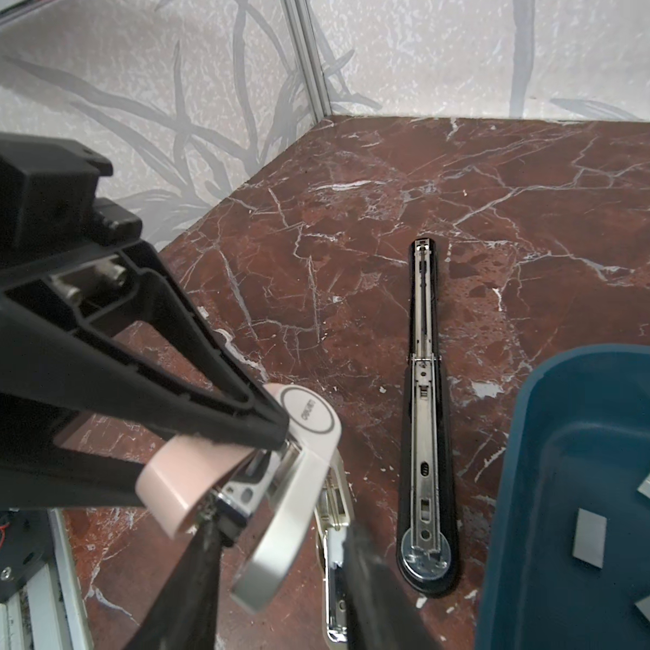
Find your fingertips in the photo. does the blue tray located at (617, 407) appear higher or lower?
In the photo, the blue tray located at (617, 407) appears higher than the fingertips.
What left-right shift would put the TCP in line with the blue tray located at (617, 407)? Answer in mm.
I'd say 211 mm right.
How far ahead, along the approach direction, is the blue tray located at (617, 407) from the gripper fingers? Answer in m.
0.115 m more.
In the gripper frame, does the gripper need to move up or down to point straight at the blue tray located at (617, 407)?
Move down.
